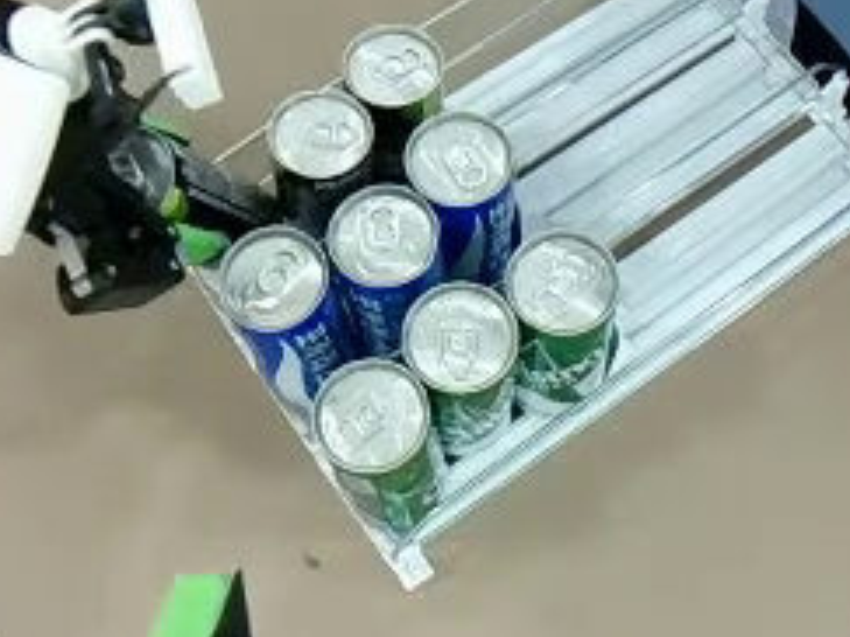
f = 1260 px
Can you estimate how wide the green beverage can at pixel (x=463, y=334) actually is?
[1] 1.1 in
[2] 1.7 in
2
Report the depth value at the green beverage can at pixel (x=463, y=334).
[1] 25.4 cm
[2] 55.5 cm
2
